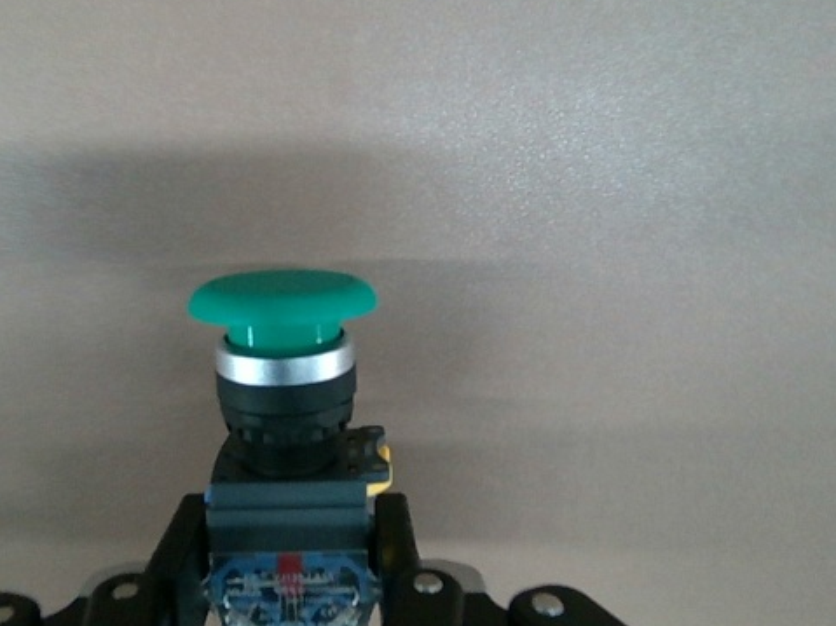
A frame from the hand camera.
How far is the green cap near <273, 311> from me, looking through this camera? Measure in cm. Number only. 13.1
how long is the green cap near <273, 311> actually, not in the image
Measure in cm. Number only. 3.6
